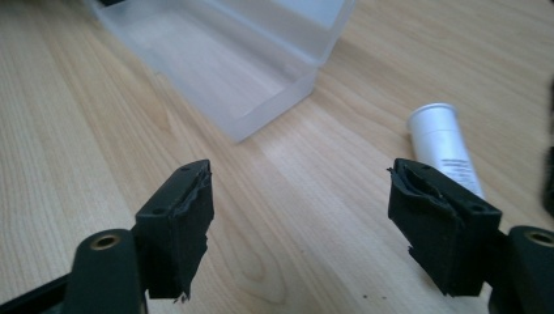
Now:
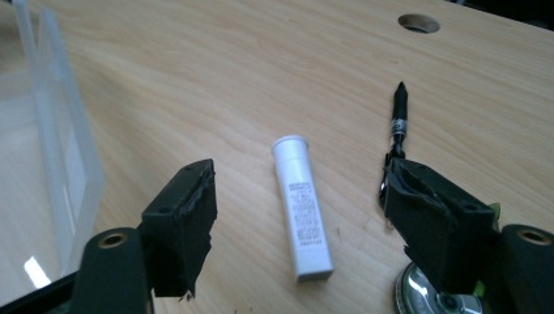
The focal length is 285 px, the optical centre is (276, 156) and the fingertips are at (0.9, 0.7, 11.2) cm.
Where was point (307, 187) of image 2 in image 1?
[465, 166]
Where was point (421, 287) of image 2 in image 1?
out of view
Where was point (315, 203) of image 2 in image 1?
[477, 186]
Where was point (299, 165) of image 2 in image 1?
[451, 138]
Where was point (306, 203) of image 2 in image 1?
[466, 184]
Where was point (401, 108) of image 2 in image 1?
out of view
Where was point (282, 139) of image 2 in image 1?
[427, 106]
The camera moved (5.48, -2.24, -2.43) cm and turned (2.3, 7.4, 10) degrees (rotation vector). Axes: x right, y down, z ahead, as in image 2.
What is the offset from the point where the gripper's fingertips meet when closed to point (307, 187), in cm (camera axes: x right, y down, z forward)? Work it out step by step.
Match in image 1: (465, 166)
Lens distortion: small
With the camera's turn undone = (465, 166) rotated by (-2.3, -7.4, -10) degrees = (416, 149)
Disparity in x = 416 - 307 = 109 px
Pixels from centre = 416 - 276 = 140 px
Depth = (focal length · move right - pixels from centre · move ahead) / disparity = (285 · 5.48 - 140 · (-2.43)) / 109 = (1561.8 - (-340.2)) / 109 = 1902 / 109 = 17.4 cm
Right of the camera = (x - centre x) · depth / focal length = (307 - 276) · 17.4 / 285 = 1.9 cm
Down from the camera = (y - centre y) · depth / focal length = (187 - 156) · 17.4 / 285 = 1.9 cm
From the fingertips = (right, down, depth) - fingertips = (1.9, 1.9, 17.4) - (0.9, 0.7, 11.2) = (1.0, 1.2, 6.2) cm
Would closing now pinch that exact spot? no
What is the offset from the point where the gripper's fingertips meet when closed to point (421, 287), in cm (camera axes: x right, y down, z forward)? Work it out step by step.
Match in image 1: out of view, so can't triangulate
Estimated depth ≈ 14.7 cm
Right of the camera = (x - centre x) · depth / focal length = (421 - 276) · 14.7 / 285 = 7.5 cm
Down from the camera = (y - centre y) · depth / focal length = (287 - 156) · 14.7 / 285 = 6.8 cm
From the fingertips = (right, down, depth) - fingertips = (7.5, 6.8, 14.7) - (0.9, 0.7, 11.2) = (6.6, 6.1, 3.5) cm
Would closing now pinch that exact spot? no
